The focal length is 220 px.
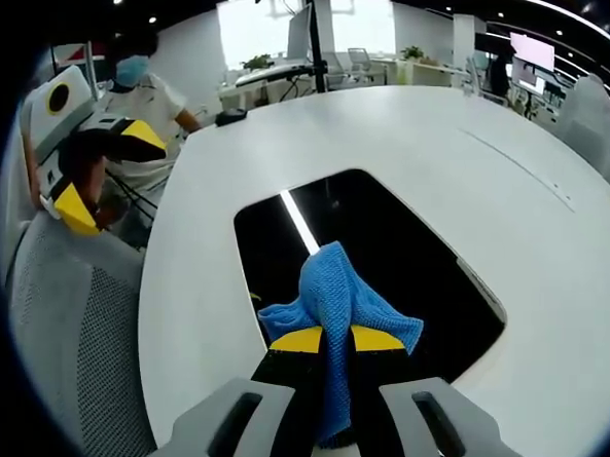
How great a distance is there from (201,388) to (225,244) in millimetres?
134

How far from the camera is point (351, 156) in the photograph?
0.279 meters

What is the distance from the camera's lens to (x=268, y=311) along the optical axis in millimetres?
135

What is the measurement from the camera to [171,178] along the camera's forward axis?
0.358 m

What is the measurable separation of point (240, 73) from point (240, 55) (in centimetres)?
137.3

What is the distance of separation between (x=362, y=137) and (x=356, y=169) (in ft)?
0.376

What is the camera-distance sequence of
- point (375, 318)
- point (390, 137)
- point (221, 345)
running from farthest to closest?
point (390, 137) > point (221, 345) > point (375, 318)

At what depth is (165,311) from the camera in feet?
0.523

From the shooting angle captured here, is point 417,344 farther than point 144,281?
No

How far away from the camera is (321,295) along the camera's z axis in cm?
11.7

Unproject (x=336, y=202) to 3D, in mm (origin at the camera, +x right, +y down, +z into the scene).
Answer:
(31, -25, 210)

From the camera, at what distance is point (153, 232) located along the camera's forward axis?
24.7cm

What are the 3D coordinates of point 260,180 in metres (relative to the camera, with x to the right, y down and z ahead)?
(-0.058, -0.062, 0.274)

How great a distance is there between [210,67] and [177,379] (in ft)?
13.663

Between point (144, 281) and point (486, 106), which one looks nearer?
point (144, 281)

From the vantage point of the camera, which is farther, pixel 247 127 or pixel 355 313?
pixel 247 127

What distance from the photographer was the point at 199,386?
0.365 feet

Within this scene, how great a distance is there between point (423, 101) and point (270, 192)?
55.6 cm

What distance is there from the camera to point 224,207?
0.246 metres

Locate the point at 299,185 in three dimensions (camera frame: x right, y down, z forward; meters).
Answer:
(-0.006, -0.049, 0.242)

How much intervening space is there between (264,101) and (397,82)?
94.89 inches

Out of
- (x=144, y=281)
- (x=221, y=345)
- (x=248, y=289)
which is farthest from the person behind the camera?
(x=144, y=281)

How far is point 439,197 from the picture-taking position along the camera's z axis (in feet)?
0.647
